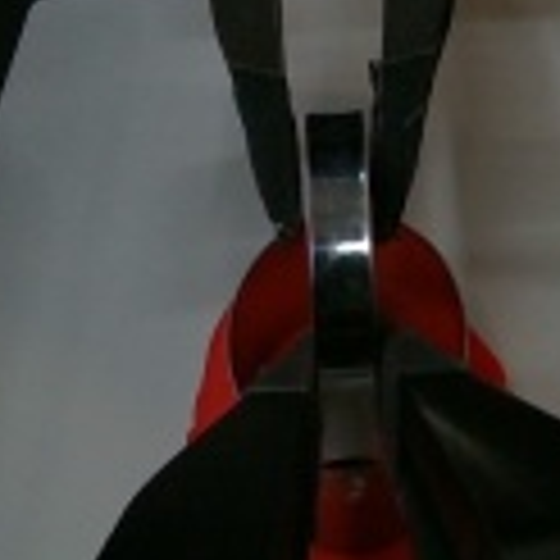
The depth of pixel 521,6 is 29 cm.
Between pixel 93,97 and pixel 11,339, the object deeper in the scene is pixel 93,97.
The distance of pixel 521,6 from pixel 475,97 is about 5 cm.
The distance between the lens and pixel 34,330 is 24 cm.
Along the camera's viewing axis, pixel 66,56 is 31 cm out.
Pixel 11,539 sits 21 cm from the camera.
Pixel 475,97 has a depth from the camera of 27 cm.
